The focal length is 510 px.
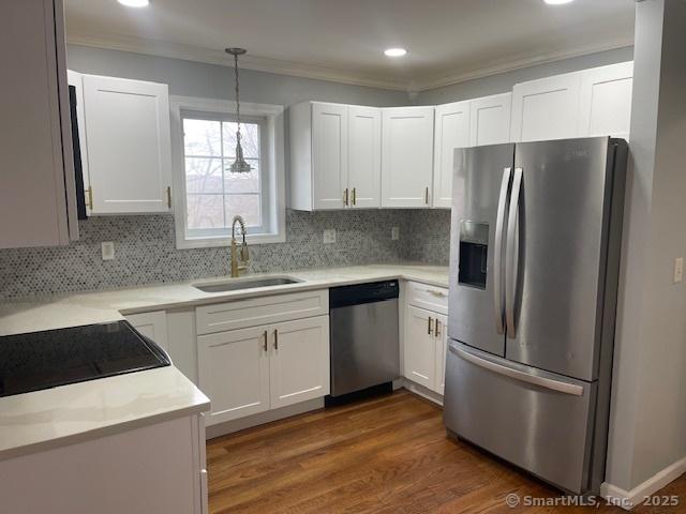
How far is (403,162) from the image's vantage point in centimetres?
373

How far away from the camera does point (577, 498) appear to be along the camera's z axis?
2.40 m

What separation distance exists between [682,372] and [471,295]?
1.09m

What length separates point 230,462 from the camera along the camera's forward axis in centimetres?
278

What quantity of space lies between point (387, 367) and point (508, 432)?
113 cm

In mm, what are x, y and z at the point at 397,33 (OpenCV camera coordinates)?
(305, -1260, 2873)

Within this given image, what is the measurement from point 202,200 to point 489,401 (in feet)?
7.29

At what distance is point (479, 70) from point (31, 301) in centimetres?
321

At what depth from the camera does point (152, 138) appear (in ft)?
9.37

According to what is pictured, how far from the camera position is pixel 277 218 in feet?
12.2

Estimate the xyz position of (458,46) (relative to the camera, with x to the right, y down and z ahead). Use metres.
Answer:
(0.71, -1.30, 3.15)

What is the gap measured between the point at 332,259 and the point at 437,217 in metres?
0.92

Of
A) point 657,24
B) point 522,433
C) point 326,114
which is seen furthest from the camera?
point 326,114

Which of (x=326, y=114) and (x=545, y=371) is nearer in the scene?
(x=545, y=371)

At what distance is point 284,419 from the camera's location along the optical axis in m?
3.29

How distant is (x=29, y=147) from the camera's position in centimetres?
117

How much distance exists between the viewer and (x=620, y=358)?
2.33 metres

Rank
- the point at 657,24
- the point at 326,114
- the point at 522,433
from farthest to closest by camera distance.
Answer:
the point at 326,114 > the point at 522,433 > the point at 657,24

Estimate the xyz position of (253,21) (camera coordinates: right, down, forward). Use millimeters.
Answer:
(-466, -1226, 2656)

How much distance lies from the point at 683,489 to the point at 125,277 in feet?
10.6

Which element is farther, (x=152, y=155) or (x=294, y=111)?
(x=294, y=111)

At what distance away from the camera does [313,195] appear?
11.5ft

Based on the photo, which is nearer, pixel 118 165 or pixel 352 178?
pixel 118 165
